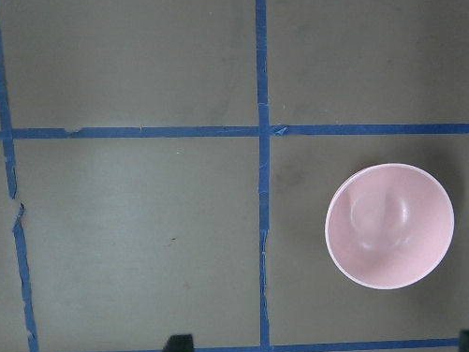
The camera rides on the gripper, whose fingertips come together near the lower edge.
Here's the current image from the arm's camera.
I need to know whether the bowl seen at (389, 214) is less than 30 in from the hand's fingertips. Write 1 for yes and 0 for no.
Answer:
1
